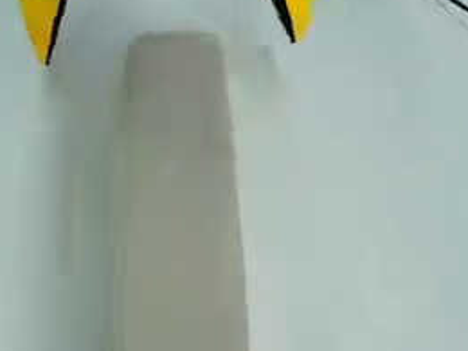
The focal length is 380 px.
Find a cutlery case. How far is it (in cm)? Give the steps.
Location: (177, 272)
Opposite edges: (114, 273), (244, 279)
Size in the image = sqrt((244 - 114)**2 + (279 - 273)**2) = 130 px
Physical size ~ 5.9 cm
Distance from the camera = focal length * physical size / size in the image = 380 * 5.9 / 130 = 17.2 cm
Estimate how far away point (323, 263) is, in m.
0.179
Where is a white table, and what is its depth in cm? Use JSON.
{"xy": [418, 202], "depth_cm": 19.8}
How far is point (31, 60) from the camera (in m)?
0.235
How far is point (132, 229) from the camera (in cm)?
17.7
